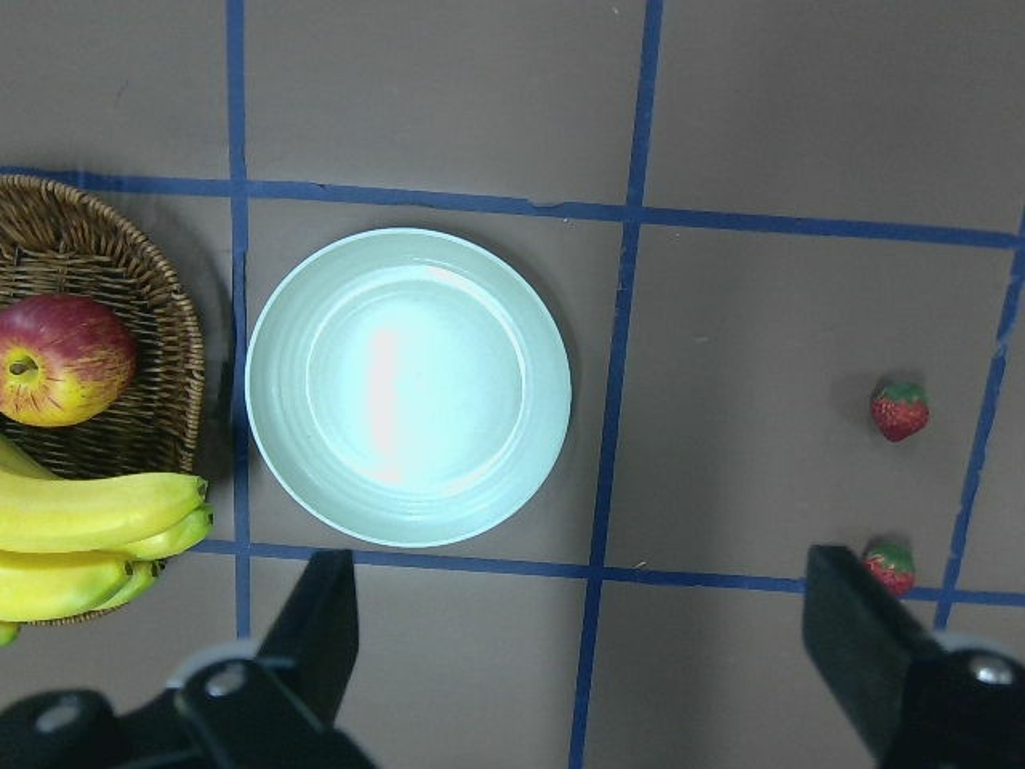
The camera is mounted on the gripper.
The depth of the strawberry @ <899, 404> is 18 inches.
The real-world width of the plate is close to 8 inches.
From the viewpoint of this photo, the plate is 18 inches away.
